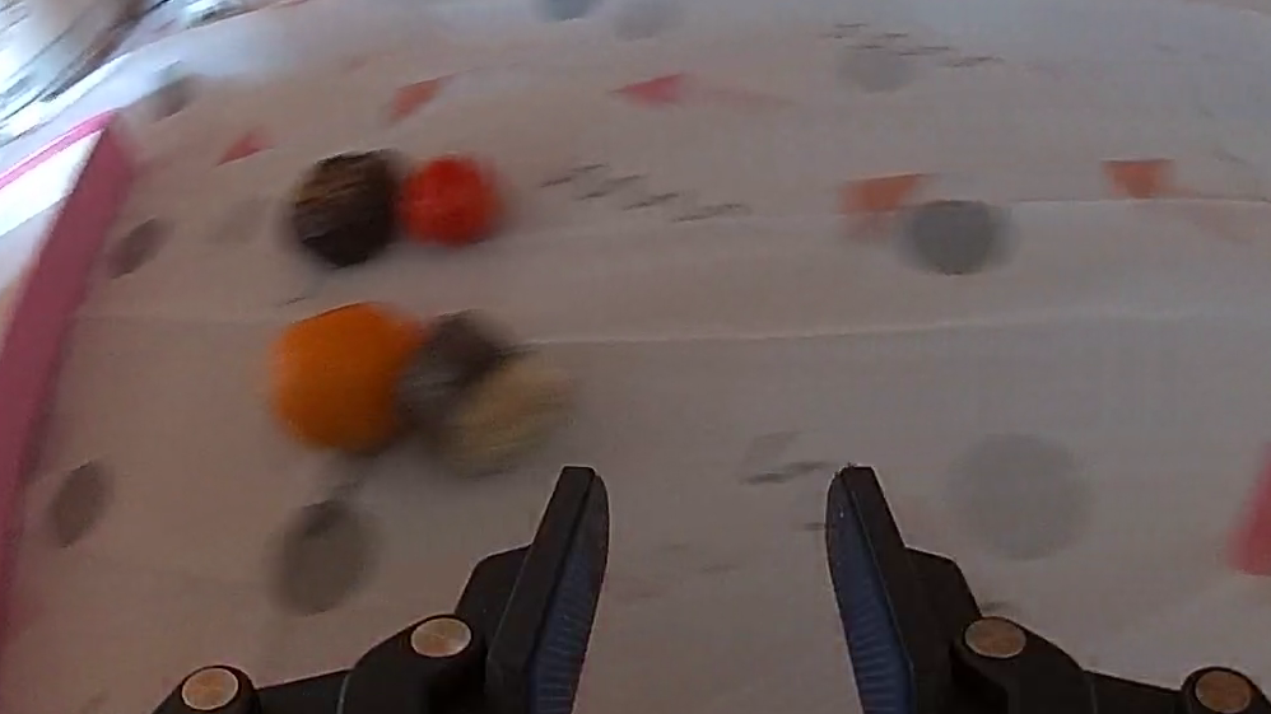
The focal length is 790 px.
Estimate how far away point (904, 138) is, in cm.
24.3
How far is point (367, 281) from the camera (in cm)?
23.1
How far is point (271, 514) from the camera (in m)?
0.176
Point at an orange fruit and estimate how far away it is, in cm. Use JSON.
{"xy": [333, 371], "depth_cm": 17.0}
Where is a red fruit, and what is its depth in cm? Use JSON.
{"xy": [452, 192], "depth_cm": 22.5}
